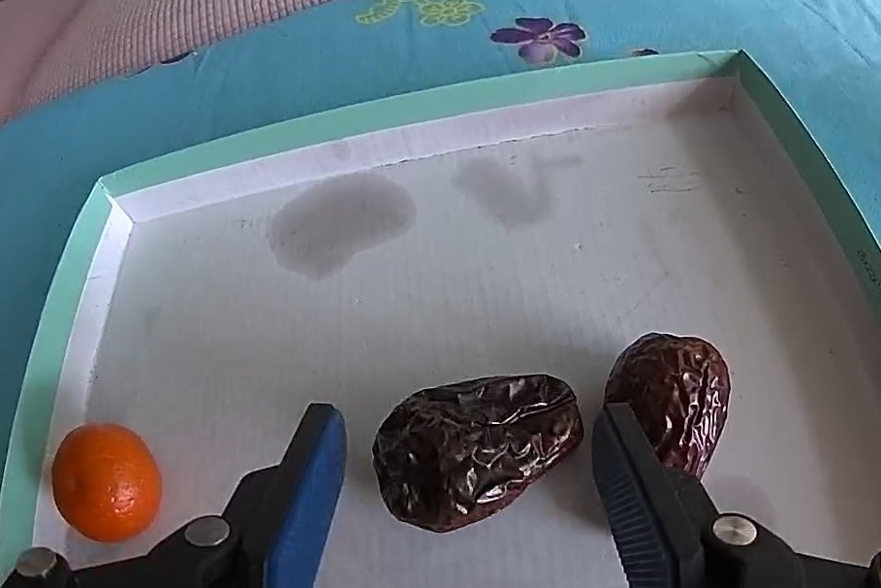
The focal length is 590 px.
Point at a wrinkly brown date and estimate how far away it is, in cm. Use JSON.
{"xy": [458, 449], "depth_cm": 13.6}
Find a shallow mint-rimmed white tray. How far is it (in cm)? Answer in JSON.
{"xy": [372, 252], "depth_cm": 22.1}
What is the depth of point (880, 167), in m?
0.204
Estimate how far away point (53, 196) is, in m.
0.292
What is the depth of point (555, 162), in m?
0.234
